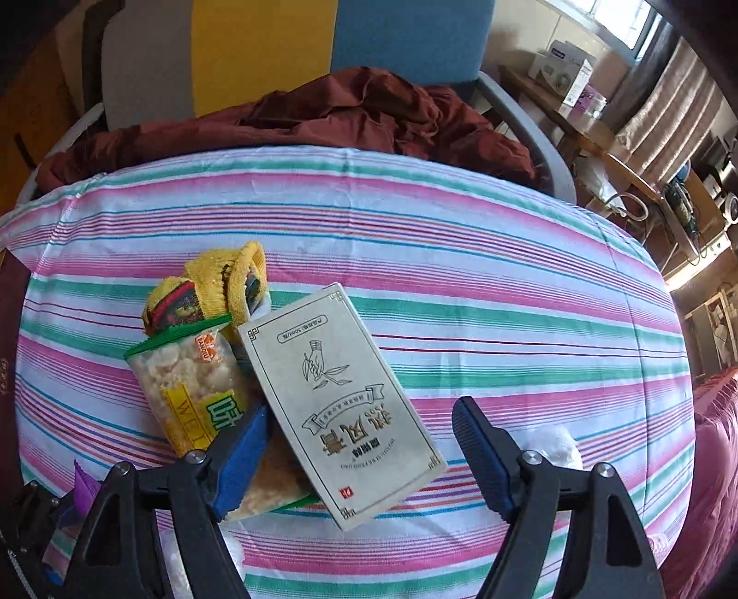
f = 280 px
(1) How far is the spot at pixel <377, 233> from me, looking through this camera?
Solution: 21 centimetres
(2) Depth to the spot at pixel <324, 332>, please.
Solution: 12 centimetres
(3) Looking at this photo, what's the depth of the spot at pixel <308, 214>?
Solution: 21 centimetres
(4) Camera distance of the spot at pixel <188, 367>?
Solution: 11 centimetres
